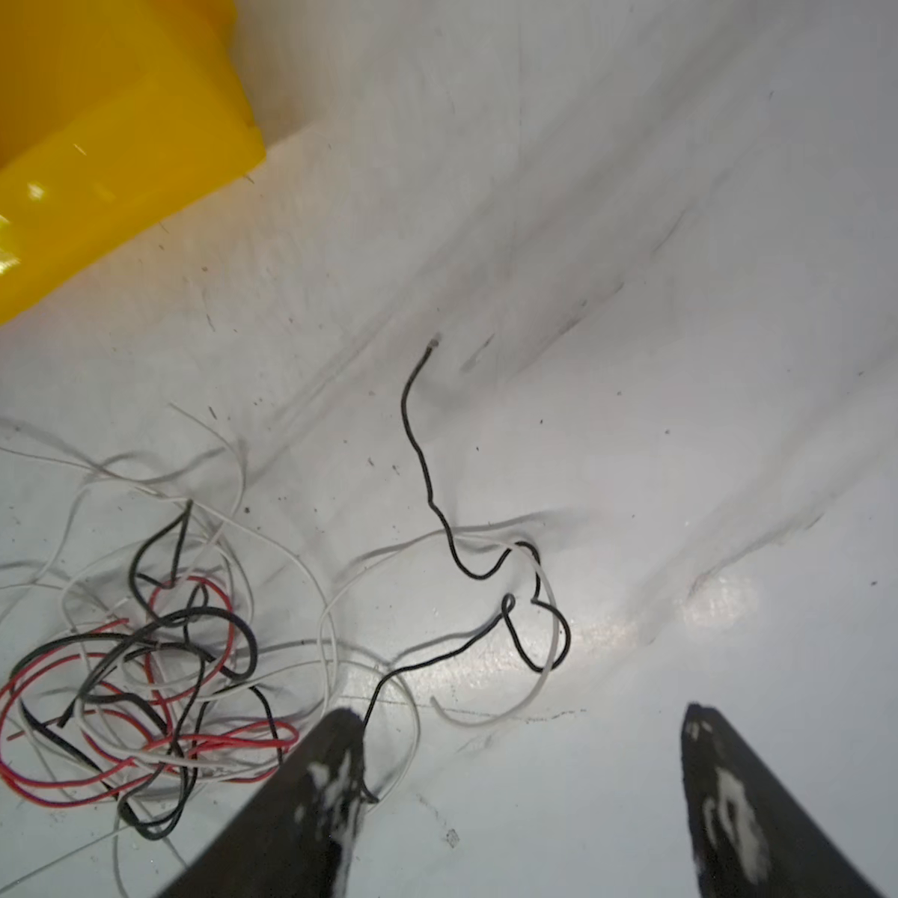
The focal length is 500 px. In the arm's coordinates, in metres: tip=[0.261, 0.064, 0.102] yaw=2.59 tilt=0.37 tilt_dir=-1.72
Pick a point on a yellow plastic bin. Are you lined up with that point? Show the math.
Yellow plastic bin: pixel (25, 126)
Where the gripper would land: (561, 567)
Gap right in the picture ≈ -0.204 m
Gap up in the picture ≈ 0.150 m
Picture right, in the arm's axes = (cos(yaw), sin(yaw)) = (cos(2.59), sin(2.59)) = (-0.852, 0.524)
Picture up, in the arm's axes = (-sin(yaw), cos(yaw)) = (-0.524, -0.852)
Move = gap right × picture right + gap up × picture up = -0.204 × (-0.852, 0.524) + 0.150 × (-0.524, -0.852) = (0.095, -0.235) m
New position = tip + move = (0.261, 0.064) + (0.095, -0.235) = (0.356, -0.171) m
Distance to move = √(0.095² + (-0.235)²) = 0.253 m
Lined up (within 0.02 m)? 0.253 ≥ 0.02, so no
